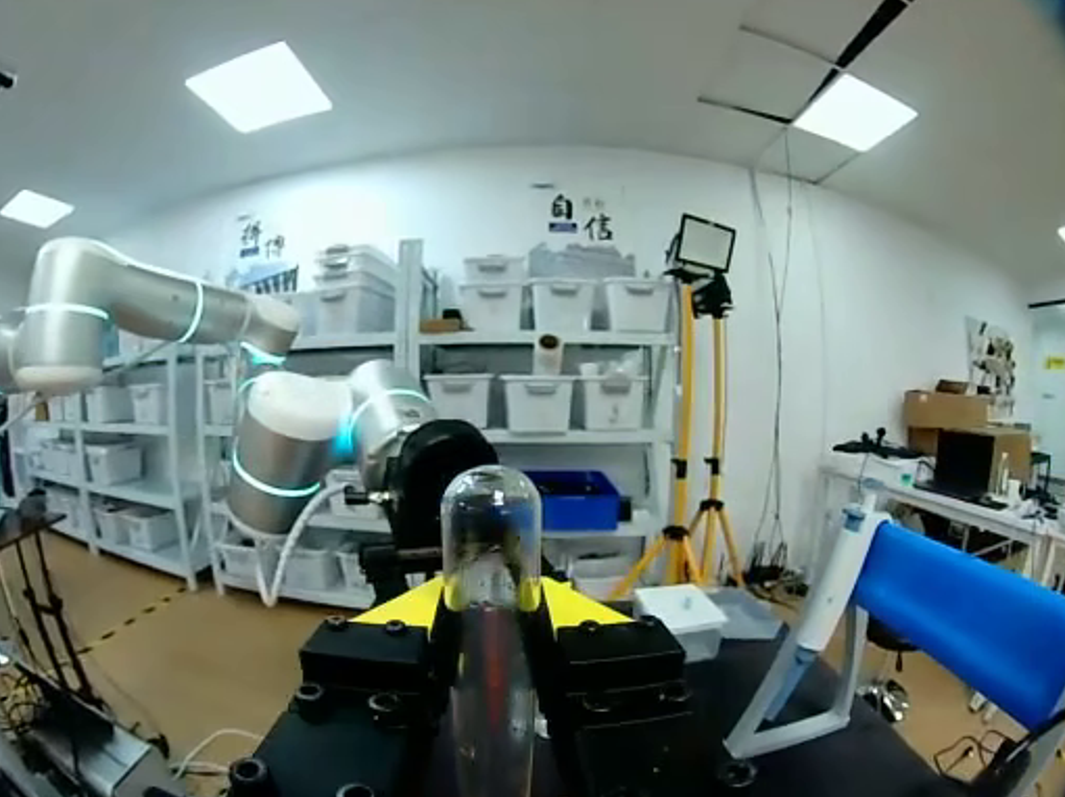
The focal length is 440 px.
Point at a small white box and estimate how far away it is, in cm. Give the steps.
Location: (535, 399)
Edge pixels: (506, 404), (571, 404)
Size in the image = 571 − 506 = 65 px
Real size ≈ 26.0 cm
Depth = focal length × real size / size in the image = 440 × 26.0 / 65 = 176.0 cm
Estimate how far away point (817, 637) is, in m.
0.249
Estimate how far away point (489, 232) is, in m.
2.320
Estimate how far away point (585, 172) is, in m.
2.257
